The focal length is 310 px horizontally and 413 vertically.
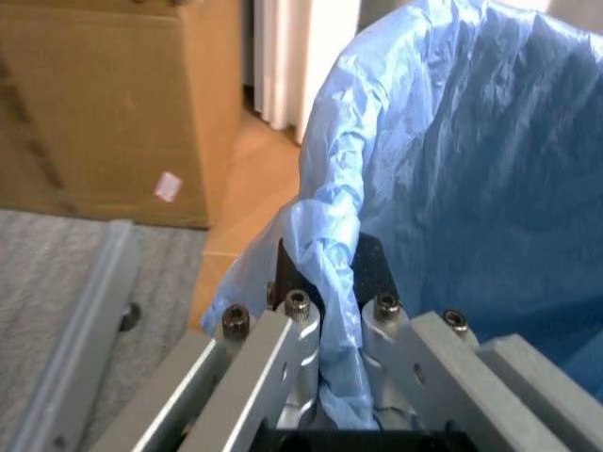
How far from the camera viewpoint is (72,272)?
498 millimetres

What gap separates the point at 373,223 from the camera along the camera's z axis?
0.644 ft

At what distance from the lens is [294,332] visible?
8.3cm

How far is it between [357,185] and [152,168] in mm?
472

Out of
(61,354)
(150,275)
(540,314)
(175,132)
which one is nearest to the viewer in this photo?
(540,314)

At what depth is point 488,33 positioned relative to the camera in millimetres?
143

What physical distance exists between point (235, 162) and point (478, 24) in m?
0.605

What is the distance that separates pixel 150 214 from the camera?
0.546m

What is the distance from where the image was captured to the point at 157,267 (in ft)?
1.712

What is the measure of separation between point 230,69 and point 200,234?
255mm

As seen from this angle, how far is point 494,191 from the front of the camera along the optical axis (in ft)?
0.610

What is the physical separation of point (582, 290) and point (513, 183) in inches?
2.57

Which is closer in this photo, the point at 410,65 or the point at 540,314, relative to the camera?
the point at 410,65

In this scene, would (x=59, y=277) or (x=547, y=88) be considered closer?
(x=547, y=88)

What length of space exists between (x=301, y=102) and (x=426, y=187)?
0.552 m

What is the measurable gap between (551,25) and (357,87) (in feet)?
0.353

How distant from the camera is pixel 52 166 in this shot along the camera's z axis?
0.490m

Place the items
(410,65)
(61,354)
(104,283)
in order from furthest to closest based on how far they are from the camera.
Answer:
(104,283) → (61,354) → (410,65)

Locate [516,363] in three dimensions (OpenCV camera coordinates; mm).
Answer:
(49, 23, 67)

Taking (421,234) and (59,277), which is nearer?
(421,234)

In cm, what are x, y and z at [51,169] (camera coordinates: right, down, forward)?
(-40.6, -6.9, 49.4)

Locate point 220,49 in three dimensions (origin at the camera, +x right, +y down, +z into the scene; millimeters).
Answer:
(-139, -234, 533)

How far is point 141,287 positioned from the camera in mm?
498
